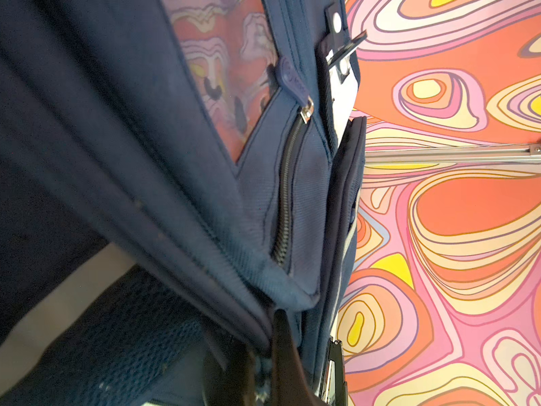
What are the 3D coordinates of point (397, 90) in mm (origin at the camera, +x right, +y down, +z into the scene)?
(292, -246, 556)

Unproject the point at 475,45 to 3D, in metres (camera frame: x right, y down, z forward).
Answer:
(0.362, -0.264, 0.437)

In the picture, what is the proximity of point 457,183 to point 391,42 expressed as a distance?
46.0cm

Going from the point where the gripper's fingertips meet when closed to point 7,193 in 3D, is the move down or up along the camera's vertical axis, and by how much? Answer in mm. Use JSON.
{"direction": "up", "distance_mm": 52}

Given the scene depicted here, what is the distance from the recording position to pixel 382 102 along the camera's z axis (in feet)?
1.963

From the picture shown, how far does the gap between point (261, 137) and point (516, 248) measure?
799 mm

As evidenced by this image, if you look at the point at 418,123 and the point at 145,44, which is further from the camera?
the point at 418,123

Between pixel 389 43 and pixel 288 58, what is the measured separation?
442mm

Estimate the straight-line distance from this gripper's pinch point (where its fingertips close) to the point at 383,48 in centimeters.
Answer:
54.7

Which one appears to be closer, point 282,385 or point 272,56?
point 282,385

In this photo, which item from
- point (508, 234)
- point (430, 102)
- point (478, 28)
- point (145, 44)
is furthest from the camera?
point (508, 234)

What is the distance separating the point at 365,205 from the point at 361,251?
148 millimetres

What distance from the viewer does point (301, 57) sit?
149mm

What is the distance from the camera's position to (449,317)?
2.051 feet

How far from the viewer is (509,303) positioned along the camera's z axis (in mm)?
588

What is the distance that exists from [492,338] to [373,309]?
248mm

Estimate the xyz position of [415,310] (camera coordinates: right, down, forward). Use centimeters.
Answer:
(39.1, 27.6, 66.1)

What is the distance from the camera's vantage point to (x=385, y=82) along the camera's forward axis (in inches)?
21.32

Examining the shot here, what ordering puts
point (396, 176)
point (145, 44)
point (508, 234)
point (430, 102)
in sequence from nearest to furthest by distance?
point (145, 44), point (430, 102), point (508, 234), point (396, 176)

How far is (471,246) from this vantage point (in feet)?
2.135

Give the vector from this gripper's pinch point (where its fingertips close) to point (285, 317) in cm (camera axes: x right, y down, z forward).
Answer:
(1.4, -0.8, -0.7)

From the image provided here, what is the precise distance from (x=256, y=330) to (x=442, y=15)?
0.541m

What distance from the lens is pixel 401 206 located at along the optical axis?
75.6 centimetres

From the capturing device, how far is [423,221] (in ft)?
2.351

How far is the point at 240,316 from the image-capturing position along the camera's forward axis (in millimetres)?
81

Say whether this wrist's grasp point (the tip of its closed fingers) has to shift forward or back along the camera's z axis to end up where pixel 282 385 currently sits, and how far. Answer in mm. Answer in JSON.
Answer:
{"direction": "back", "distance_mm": 32}

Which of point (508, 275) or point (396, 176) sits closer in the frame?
point (508, 275)
